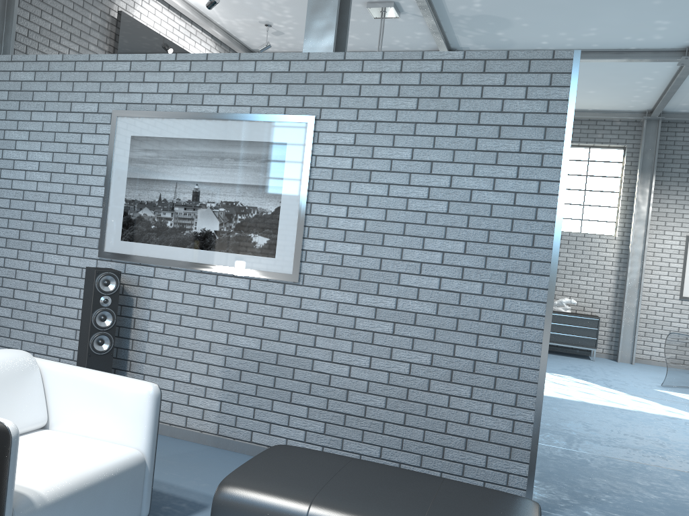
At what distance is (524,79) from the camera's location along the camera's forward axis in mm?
3223

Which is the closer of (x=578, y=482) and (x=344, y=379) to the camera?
(x=344, y=379)

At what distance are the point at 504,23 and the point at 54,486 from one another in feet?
20.6

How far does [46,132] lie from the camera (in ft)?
14.0

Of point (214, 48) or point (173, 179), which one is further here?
point (214, 48)

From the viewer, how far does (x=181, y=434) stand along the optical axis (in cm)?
385

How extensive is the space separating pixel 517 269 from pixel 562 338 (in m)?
6.87

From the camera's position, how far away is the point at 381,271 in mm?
3456

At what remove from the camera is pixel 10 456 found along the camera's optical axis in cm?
191

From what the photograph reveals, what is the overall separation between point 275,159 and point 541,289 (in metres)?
1.74

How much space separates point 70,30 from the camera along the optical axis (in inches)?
222

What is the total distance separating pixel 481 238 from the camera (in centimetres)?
328

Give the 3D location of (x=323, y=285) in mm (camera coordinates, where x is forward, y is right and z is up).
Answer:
(3566, -127, -167)

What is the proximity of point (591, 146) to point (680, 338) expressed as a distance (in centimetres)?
372

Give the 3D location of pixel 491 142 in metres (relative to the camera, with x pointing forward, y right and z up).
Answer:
(3.27, 0.81, 0.64)

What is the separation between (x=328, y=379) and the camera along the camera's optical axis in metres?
3.54

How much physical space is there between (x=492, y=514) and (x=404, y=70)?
2.37 meters

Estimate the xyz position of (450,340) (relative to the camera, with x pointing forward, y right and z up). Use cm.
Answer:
(332, 59, -46)

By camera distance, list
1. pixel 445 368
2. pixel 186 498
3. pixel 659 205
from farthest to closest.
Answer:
pixel 659 205
pixel 445 368
pixel 186 498

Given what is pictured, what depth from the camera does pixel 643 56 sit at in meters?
6.94

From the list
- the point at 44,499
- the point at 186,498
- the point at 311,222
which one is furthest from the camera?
the point at 311,222

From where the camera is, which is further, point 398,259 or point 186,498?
point 398,259

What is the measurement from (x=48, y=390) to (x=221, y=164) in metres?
1.69
